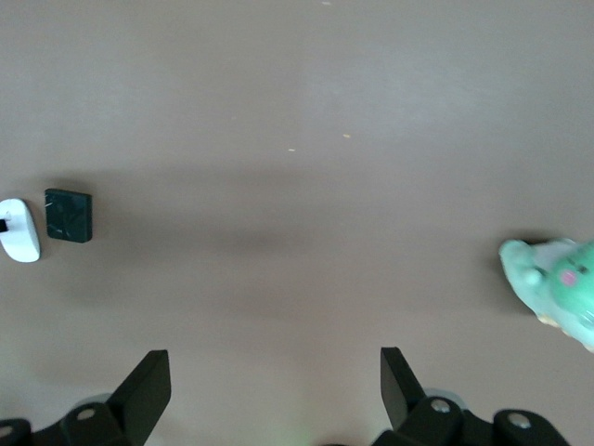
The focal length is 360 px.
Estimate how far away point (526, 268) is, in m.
0.471
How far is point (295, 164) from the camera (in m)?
0.545
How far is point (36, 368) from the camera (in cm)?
70.7
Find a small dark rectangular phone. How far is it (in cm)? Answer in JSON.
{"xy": [69, 209], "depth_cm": 58.6}
